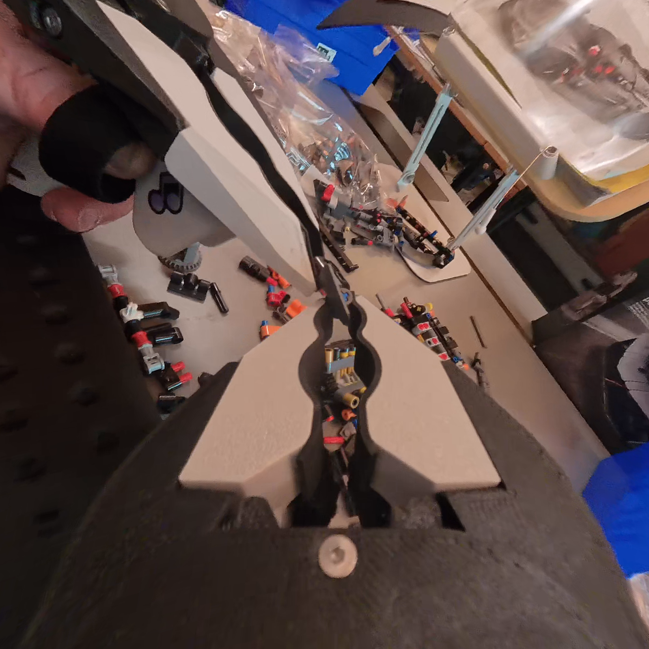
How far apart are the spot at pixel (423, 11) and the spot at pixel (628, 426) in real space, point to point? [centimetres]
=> 59.8 cm
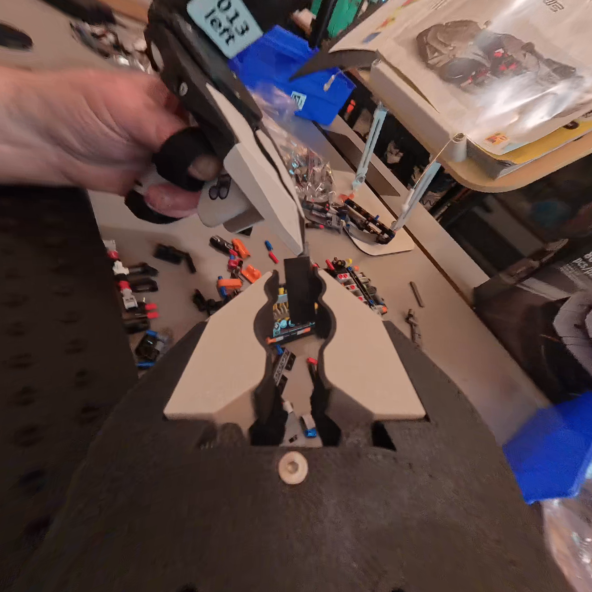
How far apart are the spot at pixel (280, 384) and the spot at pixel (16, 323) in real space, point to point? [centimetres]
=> 18.0 cm
